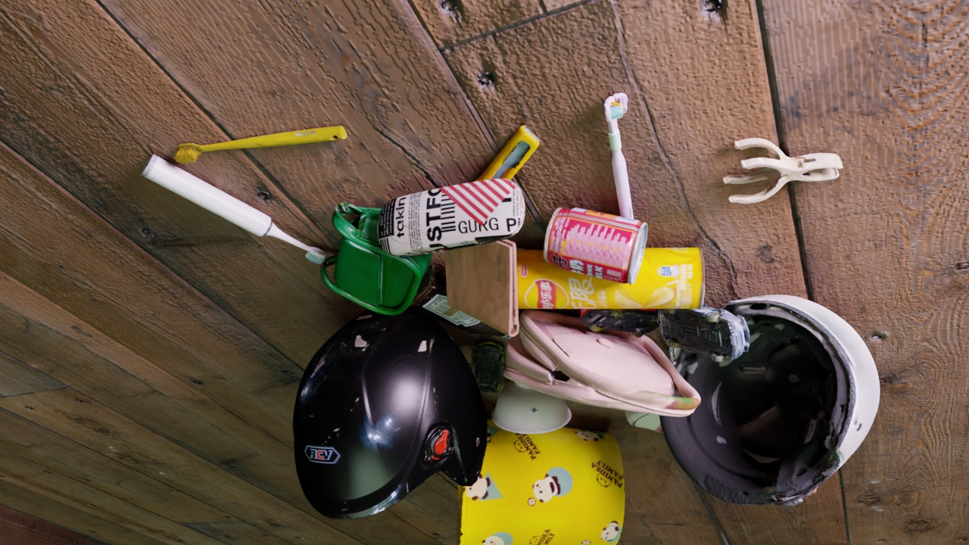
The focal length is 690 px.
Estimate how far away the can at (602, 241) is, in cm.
71.7
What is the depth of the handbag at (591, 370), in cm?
80.2
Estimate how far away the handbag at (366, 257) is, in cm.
79.9
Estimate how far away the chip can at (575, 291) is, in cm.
77.6
